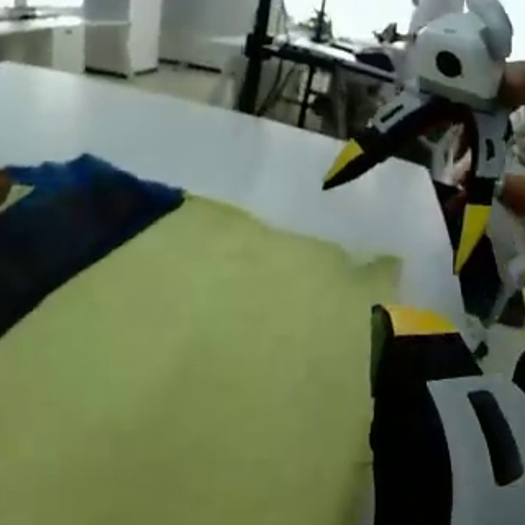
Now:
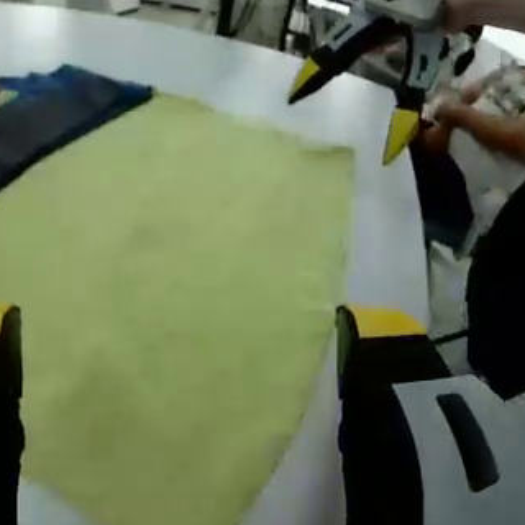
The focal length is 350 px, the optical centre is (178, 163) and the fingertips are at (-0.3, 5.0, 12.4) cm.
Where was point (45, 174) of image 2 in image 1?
[64, 306]
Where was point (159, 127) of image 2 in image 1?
[194, 241]
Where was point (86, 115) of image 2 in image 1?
[108, 228]
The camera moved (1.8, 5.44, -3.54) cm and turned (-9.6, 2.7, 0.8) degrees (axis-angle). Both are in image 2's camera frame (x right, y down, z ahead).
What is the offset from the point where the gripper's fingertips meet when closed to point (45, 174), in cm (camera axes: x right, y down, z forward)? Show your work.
Same point in image 1: (64, 306)
Lens distortion: too large to triangulate
Estimated depth ≈ 26.2 cm
Right of the camera ≈ -10.5 cm
Down from the camera ≈ 0.9 cm
Offset = (right, down, depth) - fingertips = (-10.5, 0.9, 26.2) - (-0.3, 5.0, 12.4) = (-10.2, -4.1, 13.8) cm
Is that point where the fingertips would close? no
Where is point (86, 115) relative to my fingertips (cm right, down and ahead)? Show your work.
Same point in image 1: (108, 228)
Lens distortion: small
Corrected for the turn = (108, 228) rotated by (9.6, -2.7, -0.8) degrees = (92, 170)
Shift in y = 170 - 115 = 55 px
Pixels from centre = 170 - 163 = 7 px
Depth = (focal length * move down - pixels from centre * move ahead) / shift = (350 * 5.44 - 7 * (-3.54)) / 55 = (1904 - (-24.78)) / 55 = 1928.78 / 55 = 35.1 cm
Right of the camera ≈ -9.6 cm
Down from the camera ≈ -5.0 cm
Offset = (right, down, depth) - fingertips = (-9.6, -5.0, 35.1) - (-0.3, 5.0, 12.4) = (-9.3, -10.0, 22.7) cm
Is that point where the fingertips would close? no
